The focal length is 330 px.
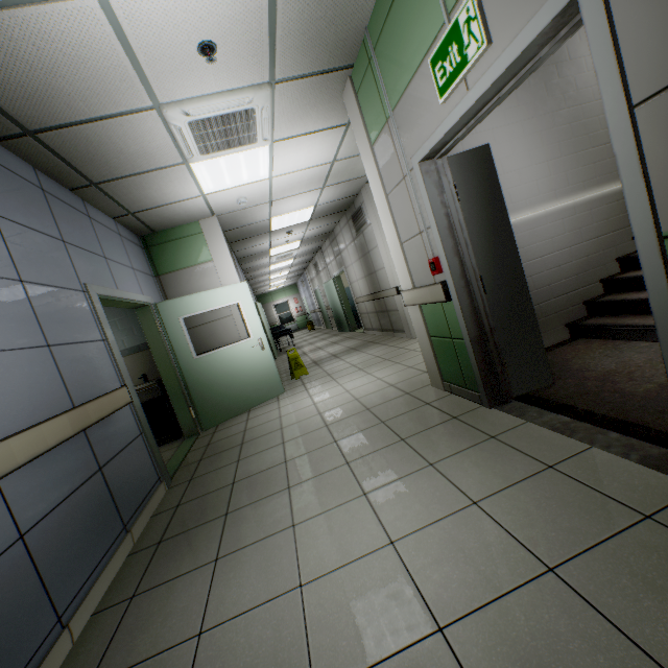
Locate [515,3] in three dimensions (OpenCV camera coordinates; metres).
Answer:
(0.83, -1.51, 1.53)

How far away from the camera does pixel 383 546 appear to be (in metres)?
1.73

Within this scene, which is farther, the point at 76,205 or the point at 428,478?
the point at 76,205

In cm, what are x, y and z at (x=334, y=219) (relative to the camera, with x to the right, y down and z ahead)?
(1, -301, 880)

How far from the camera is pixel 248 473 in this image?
3139 mm

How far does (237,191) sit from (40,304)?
3.28 metres

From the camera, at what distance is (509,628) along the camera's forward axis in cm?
117

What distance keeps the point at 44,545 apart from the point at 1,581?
29 centimetres

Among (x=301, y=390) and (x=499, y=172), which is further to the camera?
(x=301, y=390)

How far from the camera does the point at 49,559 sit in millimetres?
1819

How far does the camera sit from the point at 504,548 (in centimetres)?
149

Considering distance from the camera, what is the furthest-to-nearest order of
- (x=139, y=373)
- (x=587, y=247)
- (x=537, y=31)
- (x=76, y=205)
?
(x=139, y=373) → (x=587, y=247) → (x=76, y=205) → (x=537, y=31)

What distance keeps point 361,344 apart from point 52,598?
7.13 m

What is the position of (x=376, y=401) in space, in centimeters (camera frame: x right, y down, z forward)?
(50, 80, 395)

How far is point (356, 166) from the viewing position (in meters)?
5.61

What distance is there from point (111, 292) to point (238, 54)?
265 centimetres

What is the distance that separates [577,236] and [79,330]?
5.24 meters

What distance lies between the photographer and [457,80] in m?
1.96

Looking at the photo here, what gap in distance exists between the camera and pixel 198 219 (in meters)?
5.64

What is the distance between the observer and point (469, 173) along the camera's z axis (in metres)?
2.70

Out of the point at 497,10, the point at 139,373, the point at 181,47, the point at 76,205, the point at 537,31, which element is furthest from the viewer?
the point at 139,373

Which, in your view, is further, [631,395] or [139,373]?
[139,373]

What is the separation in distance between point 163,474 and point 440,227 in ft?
11.6
